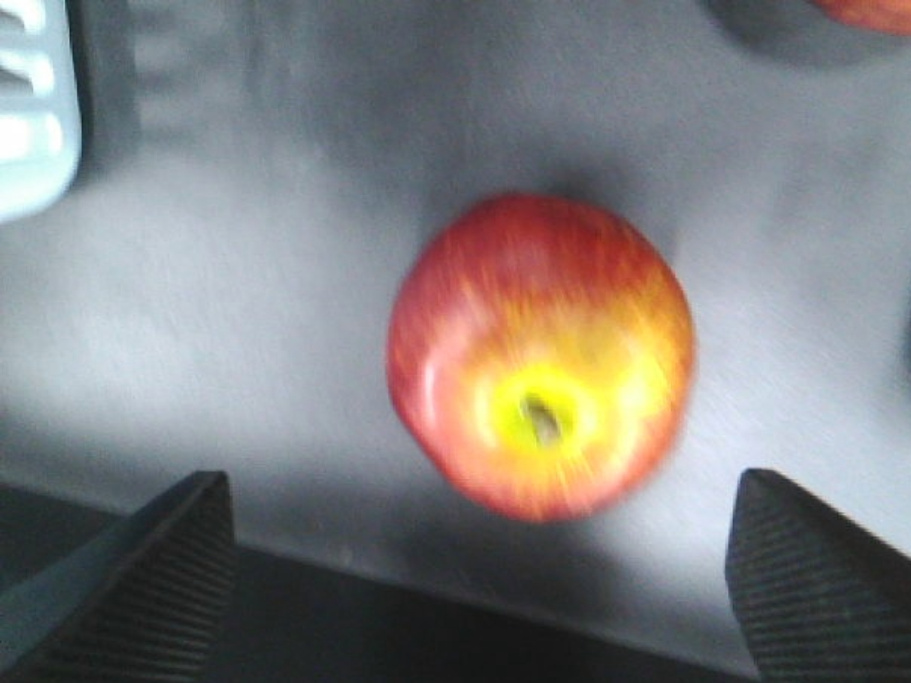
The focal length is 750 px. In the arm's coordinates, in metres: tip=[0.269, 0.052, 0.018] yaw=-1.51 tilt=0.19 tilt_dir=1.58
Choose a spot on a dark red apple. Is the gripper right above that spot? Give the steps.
Dark red apple: at (543, 355)
Where the gripper would land: (523, 434)
Error right in the picture ≈ 0.004 m
Error up in the picture ≈ 0.017 m
Picture right, in the arm's axes = (cos(yaw), sin(yaw)) = (cos(-1.51), sin(-1.51)) = (0.061, -0.998)
Picture up, in the arm's axes = (-sin(yaw), cos(yaw)) = (0.998, 0.061)
Move = error right × picture right + error up × picture up = 0.004 × (0.061, -0.998) + 0.017 × (0.998, 0.061) = (0.017, -0.003) m
Goal = tip + move = (0.269, 0.052) + (0.017, -0.003) = (0.286, 0.049) m
Distance to move = √(0.017² + (-0.003)²) = 0.017 m
Lined up (within 0.02 m)? 0.017 < 0.02, so yes
